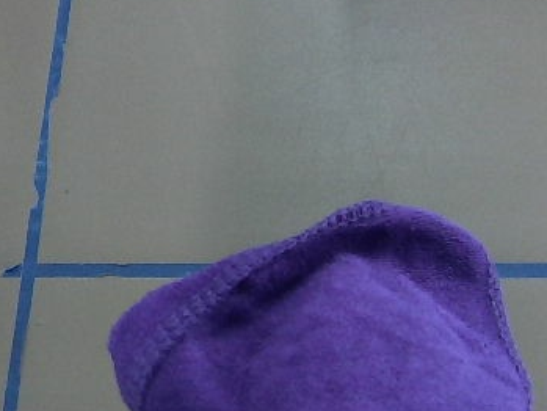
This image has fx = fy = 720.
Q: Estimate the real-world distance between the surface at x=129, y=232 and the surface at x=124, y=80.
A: 11.7 cm
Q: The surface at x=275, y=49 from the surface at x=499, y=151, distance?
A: 17.4 cm
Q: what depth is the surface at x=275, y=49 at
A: 53.4 cm
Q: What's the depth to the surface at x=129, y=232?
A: 49.9 cm
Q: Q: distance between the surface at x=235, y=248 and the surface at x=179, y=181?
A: 6.5 cm
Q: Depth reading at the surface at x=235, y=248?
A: 48.7 cm
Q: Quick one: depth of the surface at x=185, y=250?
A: 49.1 cm
